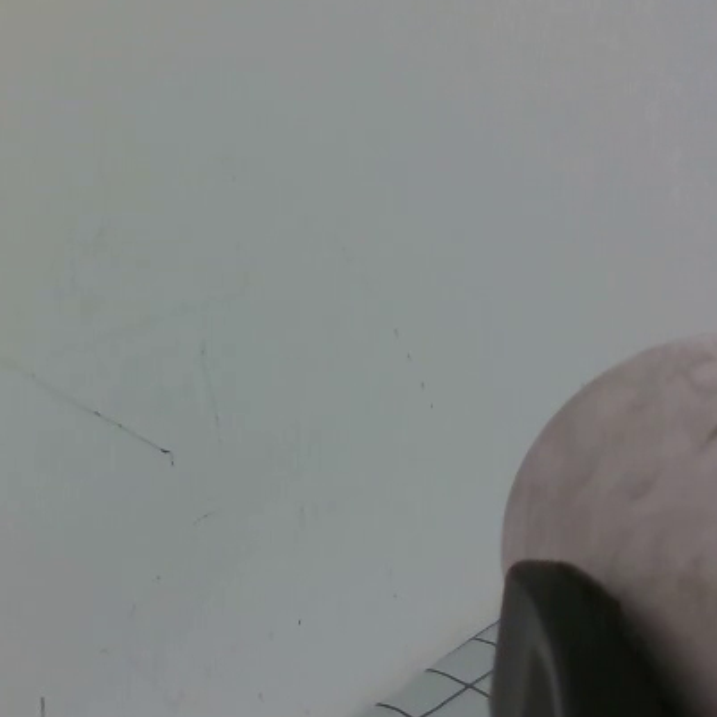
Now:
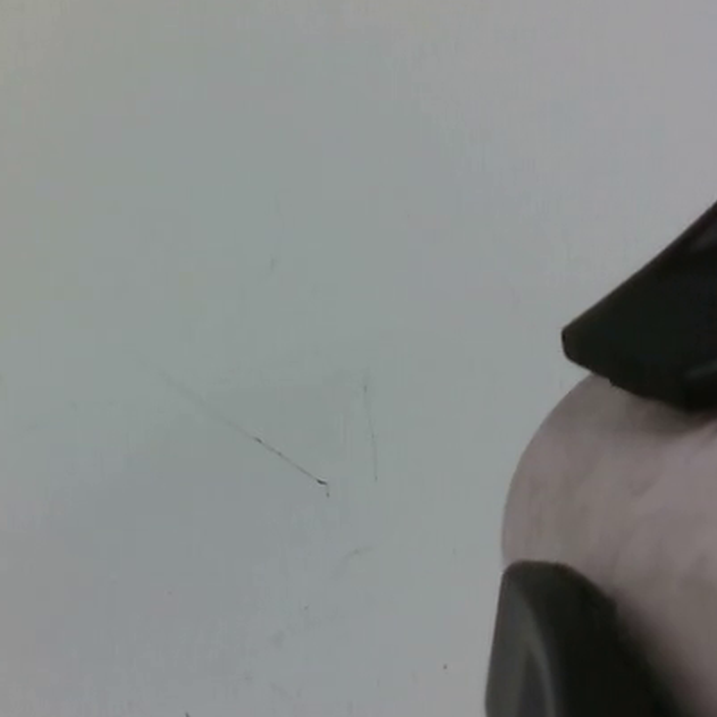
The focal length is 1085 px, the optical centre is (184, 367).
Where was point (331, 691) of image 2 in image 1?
[188, 658]
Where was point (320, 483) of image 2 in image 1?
[164, 453]
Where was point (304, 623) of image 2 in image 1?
[156, 594]
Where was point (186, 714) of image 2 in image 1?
[41, 697]
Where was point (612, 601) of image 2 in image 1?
on the gripper
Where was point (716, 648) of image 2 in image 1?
on the gripper
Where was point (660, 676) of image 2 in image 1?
on the gripper
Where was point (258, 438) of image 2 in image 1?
[97, 413]
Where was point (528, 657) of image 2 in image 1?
on the gripper
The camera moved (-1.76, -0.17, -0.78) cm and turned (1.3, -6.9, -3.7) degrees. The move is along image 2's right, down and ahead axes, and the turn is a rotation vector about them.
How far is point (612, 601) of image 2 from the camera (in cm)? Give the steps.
Same point in image 1: it moves with the camera, so can't triangulate
Estimated depth ≈ 10.3 cm
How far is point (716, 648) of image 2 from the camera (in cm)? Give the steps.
Same point in image 1: it moves with the camera, so can't triangulate
Estimated depth ≈ 9.4 cm
